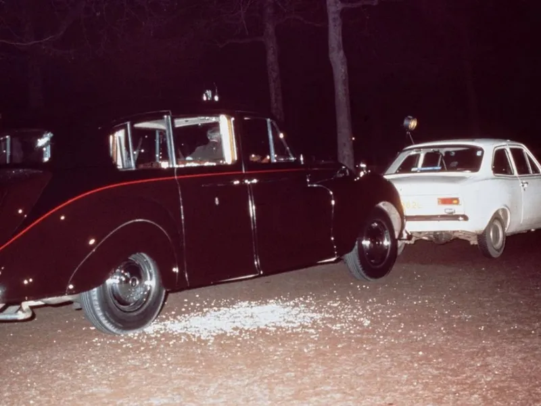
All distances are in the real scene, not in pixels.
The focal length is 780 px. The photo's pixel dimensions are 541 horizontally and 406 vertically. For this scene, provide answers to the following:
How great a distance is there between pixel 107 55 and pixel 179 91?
13287 millimetres

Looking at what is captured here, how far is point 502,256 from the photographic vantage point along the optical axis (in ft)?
36.4

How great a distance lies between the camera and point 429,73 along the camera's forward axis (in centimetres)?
4409

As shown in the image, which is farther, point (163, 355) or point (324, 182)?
point (324, 182)

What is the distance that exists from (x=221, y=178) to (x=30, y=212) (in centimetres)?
201

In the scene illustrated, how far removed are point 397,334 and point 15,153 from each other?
11.4 ft

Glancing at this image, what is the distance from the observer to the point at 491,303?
7641 mm

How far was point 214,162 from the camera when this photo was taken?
7.54 m

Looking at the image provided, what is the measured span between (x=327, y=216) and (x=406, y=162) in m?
4.04

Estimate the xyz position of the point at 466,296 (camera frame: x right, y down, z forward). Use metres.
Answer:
(2.03, 0.96, 8.08)

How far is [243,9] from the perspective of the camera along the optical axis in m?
18.2

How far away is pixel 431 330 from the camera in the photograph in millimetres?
6516

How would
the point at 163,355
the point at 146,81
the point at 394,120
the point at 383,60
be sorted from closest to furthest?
the point at 163,355, the point at 146,81, the point at 383,60, the point at 394,120

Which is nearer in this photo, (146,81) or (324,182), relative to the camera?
(324,182)

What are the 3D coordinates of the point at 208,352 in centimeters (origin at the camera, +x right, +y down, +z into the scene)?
(-48, 115, 598)

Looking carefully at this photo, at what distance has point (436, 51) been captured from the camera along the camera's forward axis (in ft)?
125

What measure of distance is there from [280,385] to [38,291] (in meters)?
2.03

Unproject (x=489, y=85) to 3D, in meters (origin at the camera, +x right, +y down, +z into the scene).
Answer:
(15.38, -8.22, 54.56)

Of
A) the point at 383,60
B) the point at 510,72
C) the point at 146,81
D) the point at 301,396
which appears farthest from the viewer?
the point at 510,72

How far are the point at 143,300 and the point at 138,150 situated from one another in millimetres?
1339

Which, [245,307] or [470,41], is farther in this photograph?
[470,41]

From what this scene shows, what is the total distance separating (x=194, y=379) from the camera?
5.25m

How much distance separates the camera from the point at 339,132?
55.8 ft
